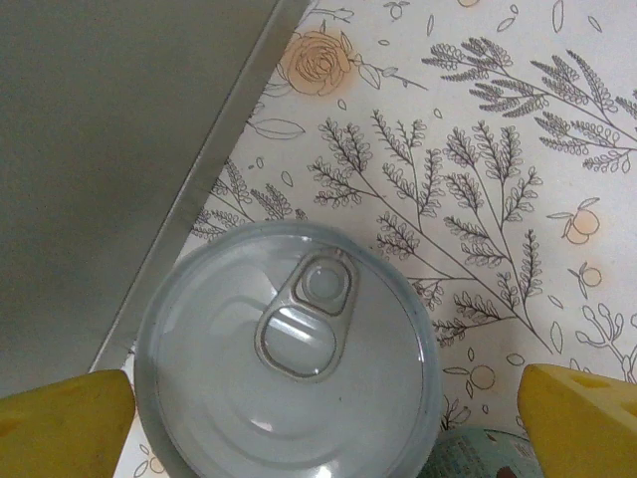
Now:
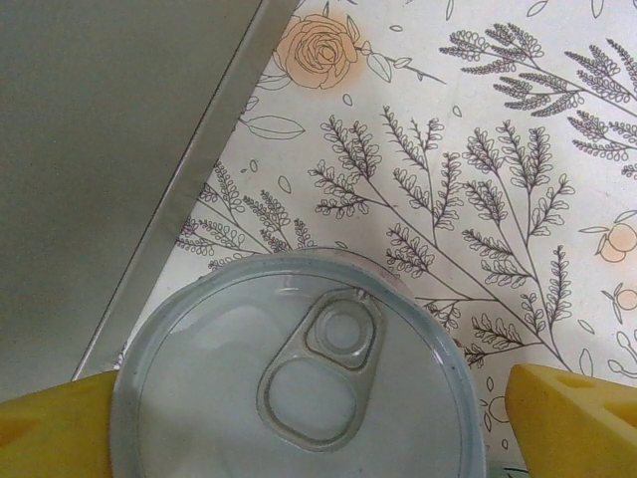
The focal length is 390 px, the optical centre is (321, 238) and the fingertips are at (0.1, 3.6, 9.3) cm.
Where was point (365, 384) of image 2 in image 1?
[343, 325]
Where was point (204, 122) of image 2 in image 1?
[217, 125]
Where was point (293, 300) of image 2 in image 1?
[283, 259]
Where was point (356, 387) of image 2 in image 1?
[336, 329]
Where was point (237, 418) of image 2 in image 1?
[238, 357]
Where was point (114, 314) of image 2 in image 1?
[135, 295]
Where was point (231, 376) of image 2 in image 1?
[233, 323]
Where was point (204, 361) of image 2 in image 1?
[211, 312]
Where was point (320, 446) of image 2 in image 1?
[307, 378]
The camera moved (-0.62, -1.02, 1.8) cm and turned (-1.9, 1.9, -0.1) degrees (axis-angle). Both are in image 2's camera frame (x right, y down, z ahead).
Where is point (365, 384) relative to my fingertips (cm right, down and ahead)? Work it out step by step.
Match in image 1: (343, 325)
Lens distortion: small
With the camera's turn undone = (343, 325) rotated by (1.9, -1.9, 0.1) degrees = (330, 311)
Shift in y = 311 − 384 = -73 px
Pixels from centre = 311 − 238 = 73 px
Depth = (focal length × move down − pixels from centre × move ahead) ÷ shift = (390 × (-1.02) − 73 × 1.8) ÷ (-73) = (-397.8 − 131.4) ÷ (-73) = -529.2 ÷ (-73) = 7.2 cm
Right of the camera = (x − centre x) × depth ÷ focal length = (365 − 321) × 7.2 ÷ 390 = 0.8 cm
Down from the camera = (y − centre y) × depth ÷ focal length = (384 − 238) × 7.2 ÷ 390 = 2.7 cm
Offset = (right, down, depth) − fingertips = (0.8, 2.7, 7.2) − (0.1, 3.6, 9.3) = (0.7, -0.9, -2.1) cm
Between the fingers? maybe
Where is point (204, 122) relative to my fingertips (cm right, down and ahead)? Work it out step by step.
Match in image 1: (217, 125)
Lens distortion: small
With the camera's turn undone = (217, 125) rotated by (1.9, -1.9, 0.1) degrees = (202, 109)
Shift in y = 109 − 122 = -13 px
Pixels from centre = 109 − 238 = -129 px
Depth = (focal length × move down − pixels from centre × move ahead) ÷ shift = (390 × (-1.02) − (-129) × 1.8) ÷ (-13) = (-397.8 − (-232.2)) ÷ (-13) = -165.6 ÷ (-13) = 12.7 cm
Right of the camera = (x − centre x) × depth ÷ focal length = (204 − 321) × 12.7 ÷ 390 = -3.8 cm
Down from the camera = (y − centre y) × depth ÷ focal length = (122 − 238) × 12.7 ÷ 390 = -3.8 cm
Offset = (right, down, depth) − fingertips = (-3.8, -3.8, 12.7) − (0.1, 3.6, 9.3) = (-3.9, -7.4, 3.4) cm
Between the fingers? no
